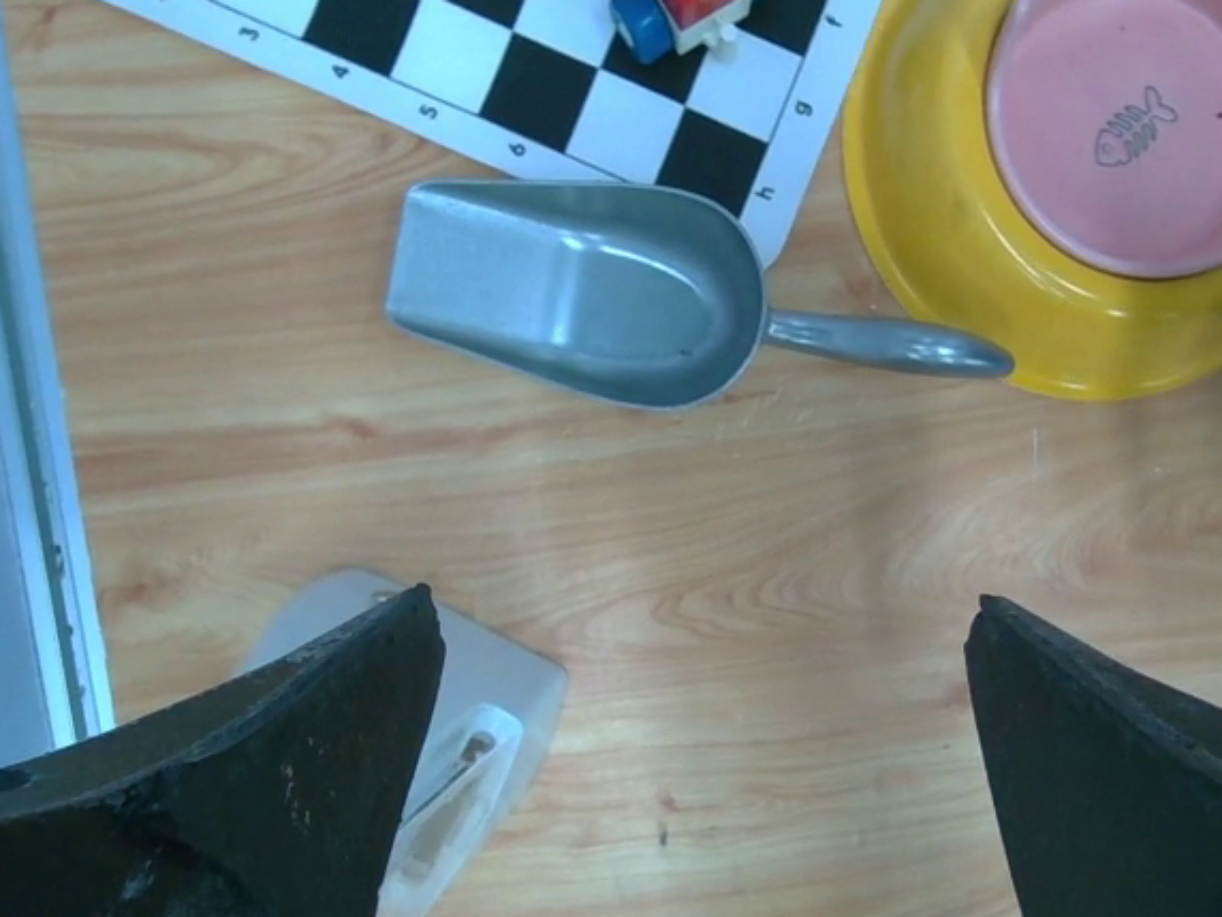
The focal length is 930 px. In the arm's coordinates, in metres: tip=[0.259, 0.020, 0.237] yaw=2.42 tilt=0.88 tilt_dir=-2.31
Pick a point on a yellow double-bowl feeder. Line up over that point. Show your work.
Yellow double-bowl feeder: at (1111, 131)
Spot straight below the gripper: (688, 542)
Offset right in the image ≈ 0.165 m
Offset up in the image ≈ 0.165 m
Image right, in the arm's axes = (cos(yaw), sin(yaw)) = (cos(2.42), sin(2.42)) = (-0.751, 0.661)
Image up, in the arm's axes = (-sin(yaw), cos(yaw)) = (-0.661, -0.751)
Move = offset right × image right + offset up × image up = 0.165 × (-0.751, 0.661) + 0.165 × (-0.661, -0.751) = (-0.233, -0.015) m
New position = tip + move = (0.259, 0.020) + (-0.233, -0.015) = (0.026, 0.005) m
Distance to move = √((-0.233)² + (-0.015)²) = 0.233 m
Lined up already (within 0.02 m)? 0.233 ≥ 0.02, so no
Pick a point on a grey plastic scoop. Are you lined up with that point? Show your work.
Grey plastic scoop: at (584, 281)
Spot straight below the gripper: (688, 542)
Offset right in the image ≈ -0.042 m
Offset up in the image ≈ 0.103 m
Image right, in the arm's axes = (cos(yaw), sin(yaw)) = (cos(2.42), sin(2.42)) = (-0.751, 0.661)
Image up, in the arm's axes = (-sin(yaw), cos(yaw)) = (-0.661, -0.751)
Move = offset right × image right + offset up × image up = -0.042 × (-0.751, 0.661) + 0.103 × (-0.661, -0.751) = (-0.037, -0.105) m
New position = tip + move = (0.259, 0.020) + (-0.037, -0.105) = (0.222, -0.085) m
Distance to move = √((-0.037)² + (-0.105)²) = 0.111 m
Lined up (within 0.02 m)? 0.111 ≥ 0.02, so no
